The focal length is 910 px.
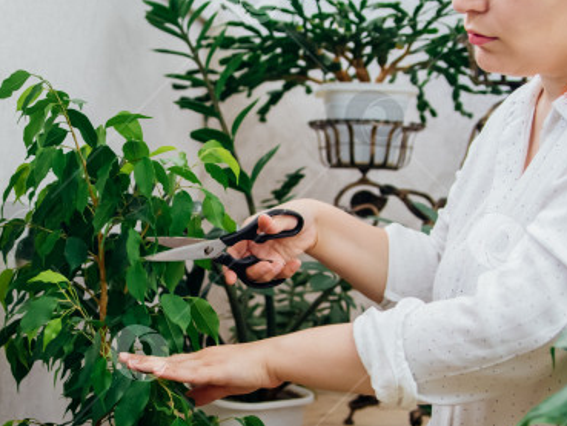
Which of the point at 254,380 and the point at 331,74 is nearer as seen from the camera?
the point at 254,380

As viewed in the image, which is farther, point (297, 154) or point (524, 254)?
point (297, 154)

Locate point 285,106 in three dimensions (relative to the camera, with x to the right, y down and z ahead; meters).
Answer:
(0.00, -0.34, 2.95)

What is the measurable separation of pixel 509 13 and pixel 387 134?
4.05 feet

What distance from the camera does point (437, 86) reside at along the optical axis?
3005 millimetres

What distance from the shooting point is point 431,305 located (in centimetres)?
98

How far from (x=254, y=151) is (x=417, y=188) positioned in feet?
1.77

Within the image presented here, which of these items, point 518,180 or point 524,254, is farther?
point 518,180

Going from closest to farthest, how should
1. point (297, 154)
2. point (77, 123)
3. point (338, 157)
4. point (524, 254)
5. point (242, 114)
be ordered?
point (524, 254) → point (77, 123) → point (242, 114) → point (338, 157) → point (297, 154)

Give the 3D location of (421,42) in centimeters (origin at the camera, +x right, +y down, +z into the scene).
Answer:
(43, -53, 289)

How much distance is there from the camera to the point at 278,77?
233cm

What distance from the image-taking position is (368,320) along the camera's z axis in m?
1.01

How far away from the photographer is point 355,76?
2.36 meters

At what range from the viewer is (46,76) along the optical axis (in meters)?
1.50

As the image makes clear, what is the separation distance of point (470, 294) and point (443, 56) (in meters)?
1.33

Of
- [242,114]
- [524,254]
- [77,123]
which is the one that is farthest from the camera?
[242,114]

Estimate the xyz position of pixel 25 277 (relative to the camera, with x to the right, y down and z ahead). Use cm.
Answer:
(-33, 8, 115)

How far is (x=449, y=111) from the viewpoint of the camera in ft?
9.82

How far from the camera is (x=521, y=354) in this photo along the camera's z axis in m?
0.96

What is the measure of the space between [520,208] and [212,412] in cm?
91

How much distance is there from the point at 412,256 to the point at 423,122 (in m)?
1.16

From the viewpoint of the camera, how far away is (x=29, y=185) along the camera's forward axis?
1137mm

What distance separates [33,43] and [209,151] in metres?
0.41
